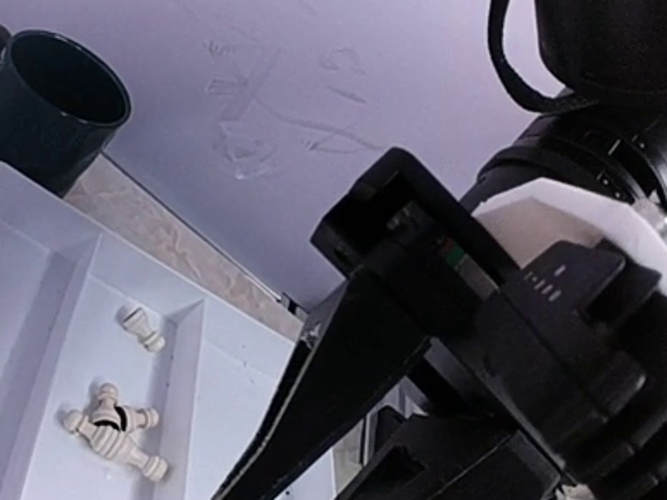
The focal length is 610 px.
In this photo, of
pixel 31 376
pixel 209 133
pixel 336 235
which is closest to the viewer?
pixel 336 235

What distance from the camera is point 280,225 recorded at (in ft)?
1.904

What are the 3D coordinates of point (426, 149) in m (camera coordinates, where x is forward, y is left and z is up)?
(0.536, -0.084, 0.090)

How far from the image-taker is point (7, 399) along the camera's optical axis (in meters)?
0.264

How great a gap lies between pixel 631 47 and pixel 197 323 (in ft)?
1.016

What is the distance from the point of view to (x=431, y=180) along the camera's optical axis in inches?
5.31

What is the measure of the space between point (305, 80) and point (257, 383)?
258 millimetres

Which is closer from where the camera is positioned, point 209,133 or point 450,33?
point 450,33

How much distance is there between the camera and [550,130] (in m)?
0.166

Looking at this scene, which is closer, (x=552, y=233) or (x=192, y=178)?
(x=552, y=233)

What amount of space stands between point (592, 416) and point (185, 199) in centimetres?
54.6

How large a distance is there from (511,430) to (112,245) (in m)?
0.289

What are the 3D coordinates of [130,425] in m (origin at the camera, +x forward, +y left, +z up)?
(0.303, 0.107, -0.093)

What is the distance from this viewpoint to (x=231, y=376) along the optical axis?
1.324ft

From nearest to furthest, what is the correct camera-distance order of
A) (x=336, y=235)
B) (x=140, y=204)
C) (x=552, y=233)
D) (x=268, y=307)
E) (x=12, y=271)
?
(x=552, y=233) → (x=336, y=235) → (x=12, y=271) → (x=140, y=204) → (x=268, y=307)

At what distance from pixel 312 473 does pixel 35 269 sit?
214 mm

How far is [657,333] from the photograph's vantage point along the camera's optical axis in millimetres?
62

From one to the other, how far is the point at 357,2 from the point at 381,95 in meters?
0.083

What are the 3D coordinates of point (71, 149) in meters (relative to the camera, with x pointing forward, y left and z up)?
(0.331, 0.152, 0.060)

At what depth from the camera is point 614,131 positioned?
0.158m

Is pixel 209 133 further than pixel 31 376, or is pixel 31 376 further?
pixel 209 133

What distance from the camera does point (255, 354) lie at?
0.420 meters

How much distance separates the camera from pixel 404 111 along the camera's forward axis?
20.43 inches
